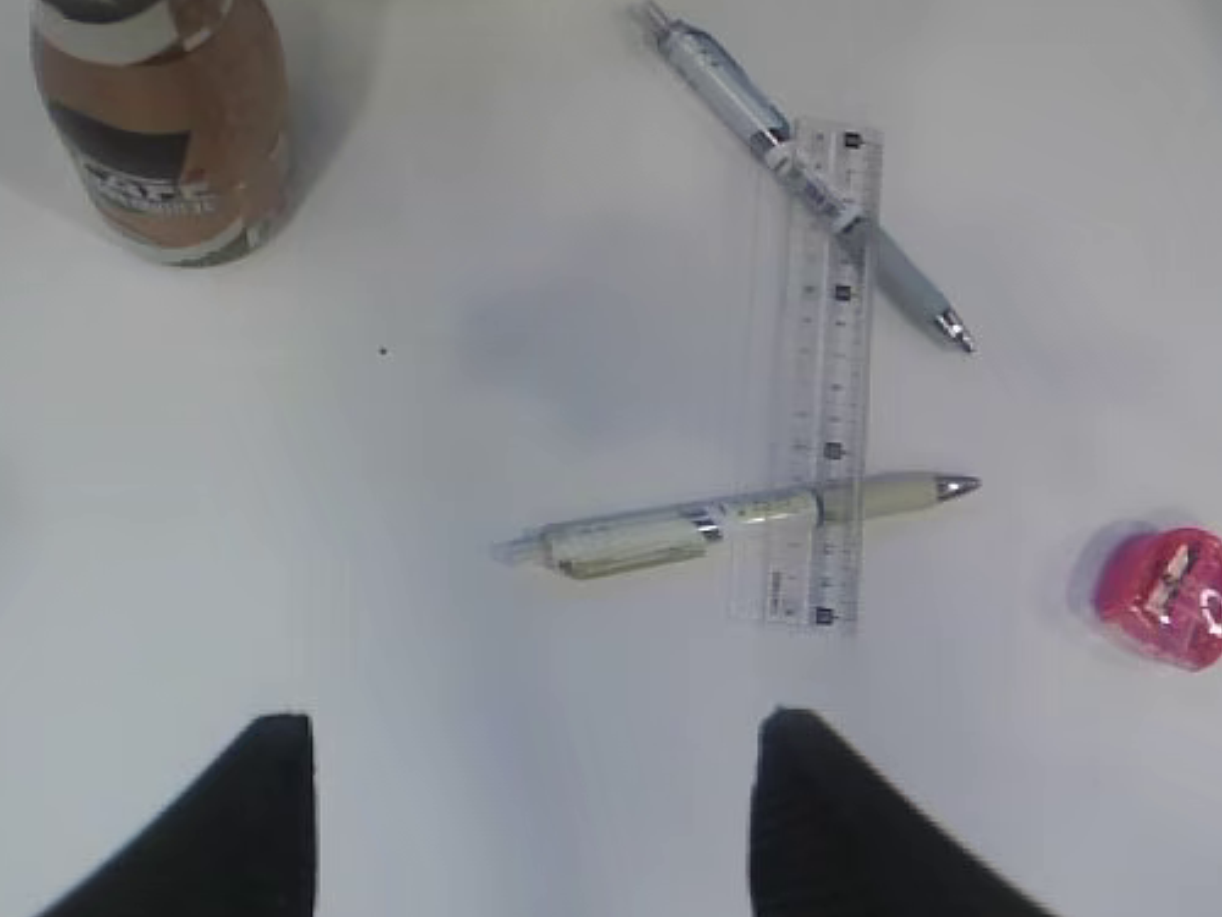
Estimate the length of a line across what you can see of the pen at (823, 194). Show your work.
Actual size ~ 15.2 cm
Edges: (645, 1), (969, 351)
Size in the image = sqrt((969 - 645)**2 + (351 - 1)**2) = 477 px
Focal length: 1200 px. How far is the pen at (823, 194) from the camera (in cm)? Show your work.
Depth = focal length * actual size / size in the image = 1200 * 15.2 / 477 = 38.2 cm
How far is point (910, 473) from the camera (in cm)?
37.5
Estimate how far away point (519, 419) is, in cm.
35.9
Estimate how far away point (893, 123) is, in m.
0.394
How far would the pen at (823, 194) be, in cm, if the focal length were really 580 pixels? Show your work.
Depth = focal length * actual size / size in the image = 580 * 15.2 / 477 = 18.5 cm
